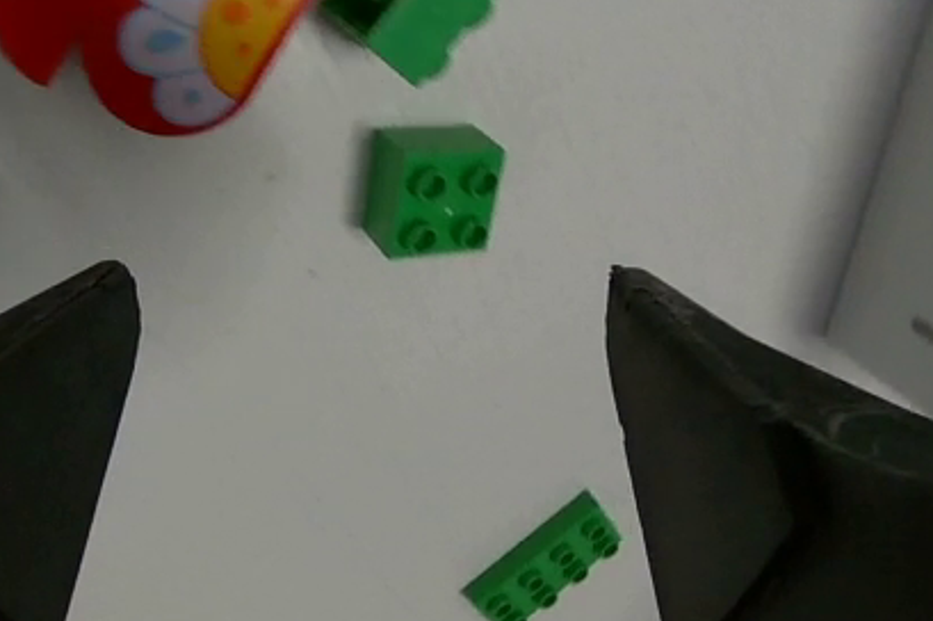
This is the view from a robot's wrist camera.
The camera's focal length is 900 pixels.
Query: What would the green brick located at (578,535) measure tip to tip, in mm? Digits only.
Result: 62
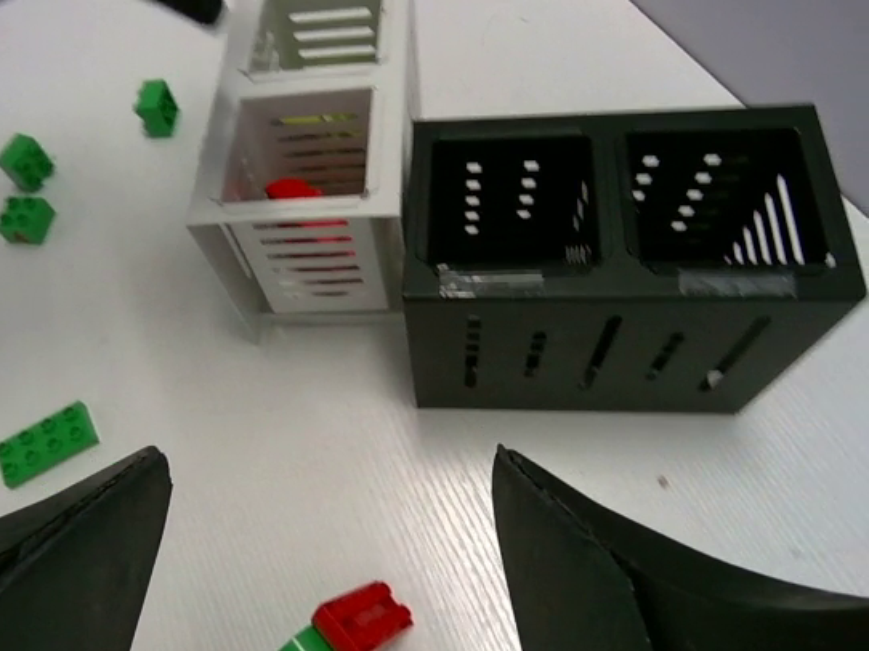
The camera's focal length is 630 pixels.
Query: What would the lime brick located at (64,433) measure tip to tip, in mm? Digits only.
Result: 65
